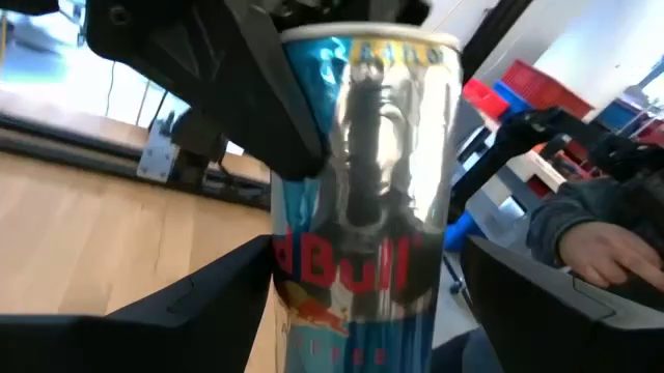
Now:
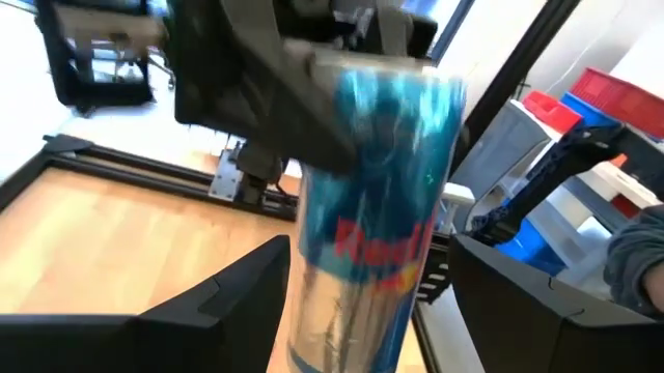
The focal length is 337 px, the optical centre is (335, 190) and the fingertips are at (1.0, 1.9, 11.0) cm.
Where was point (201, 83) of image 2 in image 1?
[134, 10]
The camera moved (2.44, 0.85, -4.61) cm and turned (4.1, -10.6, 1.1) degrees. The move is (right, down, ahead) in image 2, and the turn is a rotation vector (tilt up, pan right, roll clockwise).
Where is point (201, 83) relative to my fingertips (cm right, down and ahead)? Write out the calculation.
In image 1: (134, 10)
Lens distortion: small
Without the rotation = (134, 10) rotated by (-4.1, 10.6, -1.1) degrees = (213, 56)
Shift in y = 56 − 83 = -27 px
Pixels from centre = 56 − 190 = -134 px
Depth = (focal length × move down − pixels from centre × move ahead) ÷ shift = (337 × 0.85 − (-134) × (-4.61)) ÷ (-27) = (286.45 − 617.74) ÷ (-27) = -331.29 ÷ (-27) = 12.3 cm
Right of the camera = (x − centre x) × depth ÷ focal length = (201 − 335) × 12.3 ÷ 337 = -4.9 cm
Down from the camera = (y − centre y) × depth ÷ focal length = (83 − 190) × 12.3 ÷ 337 = -3.9 cm
Offset = (right, down, depth) − fingertips = (-4.9, -3.9, 12.3) − (1.0, 1.9, 11.0) = (-5.9, -5.8, 1.3) cm
Would the fingertips close on that exact spot? no
